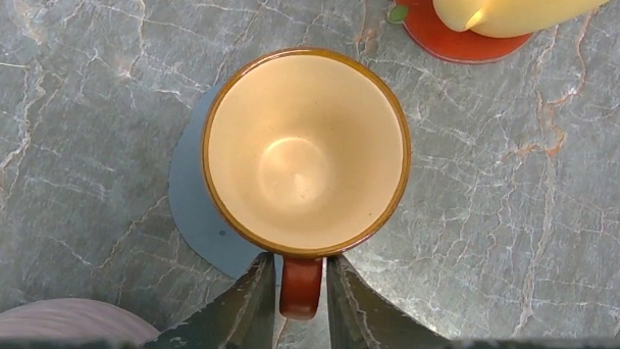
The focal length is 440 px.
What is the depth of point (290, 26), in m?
0.194
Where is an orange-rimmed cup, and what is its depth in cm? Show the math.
Pixel: (305, 135)
Opposite edges: (241, 235), (369, 70)
Size in the image = √((369 - 241)² + (235 - 70)²) = 209 px
True size ≈ 6.0 cm
Distance from the camera = focal length · true size / size in the image = 440 · 6.0 / 209 = 12.6 cm
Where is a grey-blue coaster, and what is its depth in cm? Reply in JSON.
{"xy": [212, 239], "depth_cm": 18.4}
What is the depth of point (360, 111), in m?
0.130
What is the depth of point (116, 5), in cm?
18.7
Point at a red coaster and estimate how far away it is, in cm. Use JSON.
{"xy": [467, 46], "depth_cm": 20.0}
